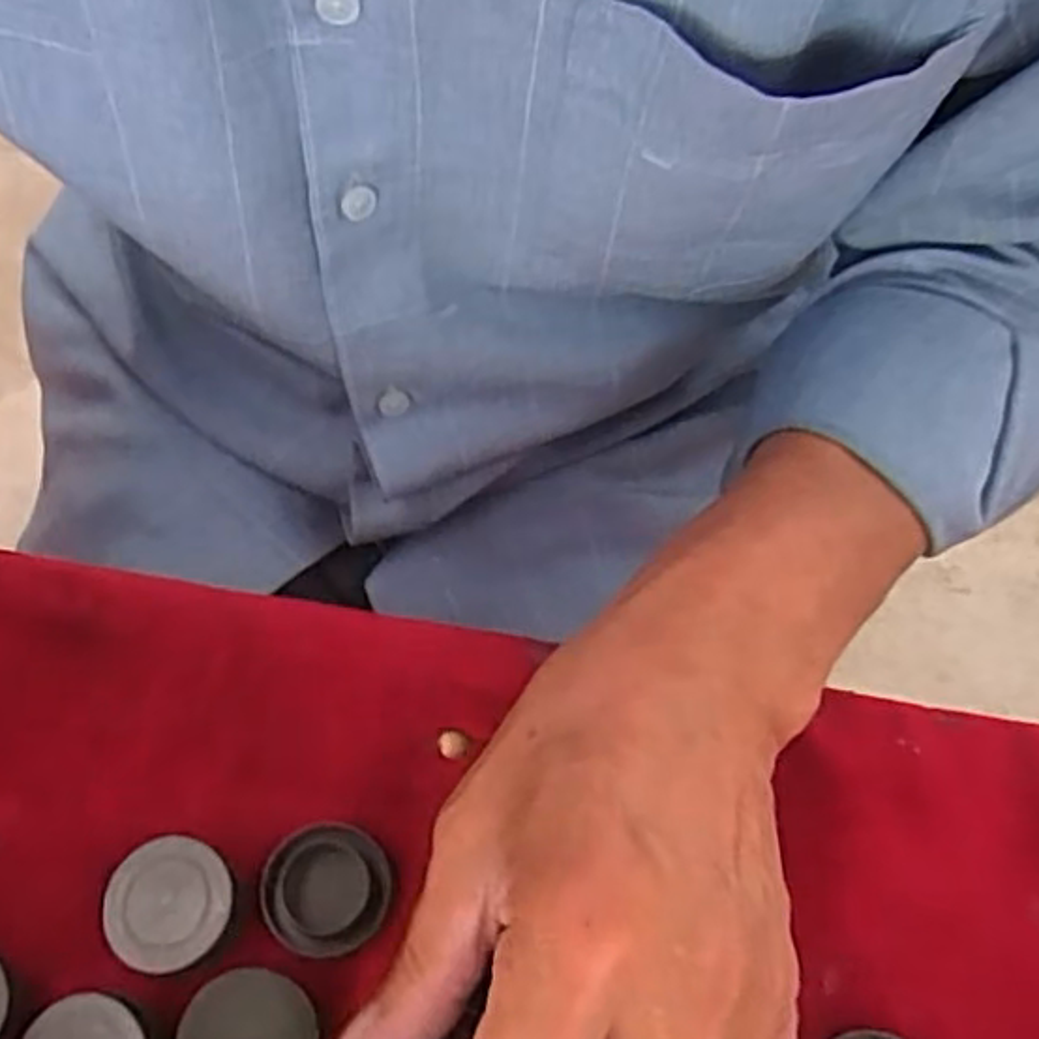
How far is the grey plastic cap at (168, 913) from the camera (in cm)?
27.1
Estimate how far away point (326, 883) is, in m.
0.275
